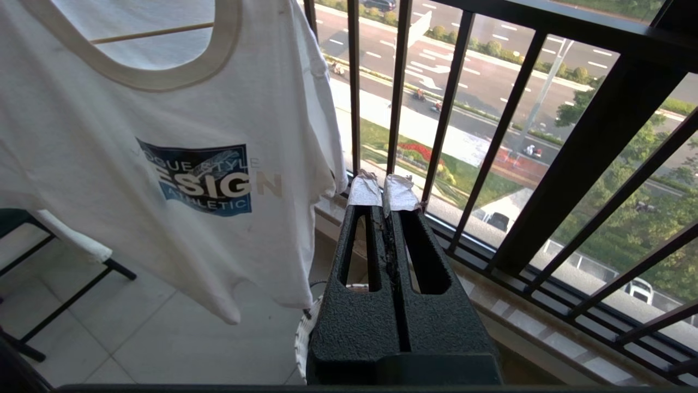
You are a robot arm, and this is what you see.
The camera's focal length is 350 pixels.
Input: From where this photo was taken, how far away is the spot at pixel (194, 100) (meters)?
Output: 0.410 meters
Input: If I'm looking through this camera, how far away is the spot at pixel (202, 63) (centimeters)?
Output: 38.1 centimeters
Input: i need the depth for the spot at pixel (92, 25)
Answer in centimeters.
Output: 34.5 centimeters
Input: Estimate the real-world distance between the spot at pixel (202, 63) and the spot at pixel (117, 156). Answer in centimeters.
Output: 17.0 centimeters
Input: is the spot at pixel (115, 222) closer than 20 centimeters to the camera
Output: no
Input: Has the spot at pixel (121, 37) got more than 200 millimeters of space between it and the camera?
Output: yes
